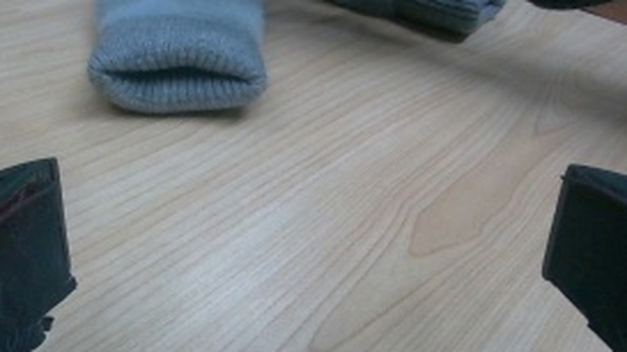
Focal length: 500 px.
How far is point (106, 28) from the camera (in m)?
0.248
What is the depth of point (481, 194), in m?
0.218
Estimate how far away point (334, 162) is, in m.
0.226
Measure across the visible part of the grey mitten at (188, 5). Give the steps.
Real span: about 9.3 cm
Endpoints: (97, 5), (260, 5)
Apparent span = 260 - 97 = 163 px
